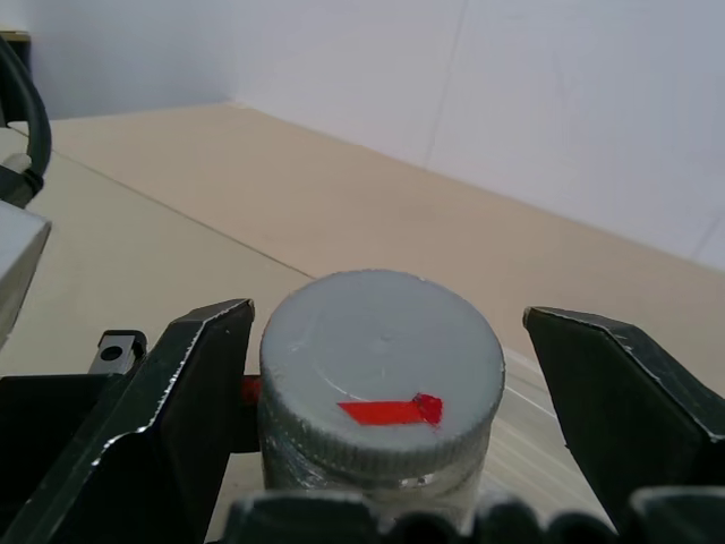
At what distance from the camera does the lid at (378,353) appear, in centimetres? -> 7.4cm
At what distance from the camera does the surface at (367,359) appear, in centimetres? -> 7.3cm
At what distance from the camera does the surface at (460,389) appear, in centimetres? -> 7.4cm
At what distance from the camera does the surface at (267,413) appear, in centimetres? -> 7.8cm
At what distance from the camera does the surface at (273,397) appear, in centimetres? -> 7.4cm
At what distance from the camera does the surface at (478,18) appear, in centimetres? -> 60.0cm
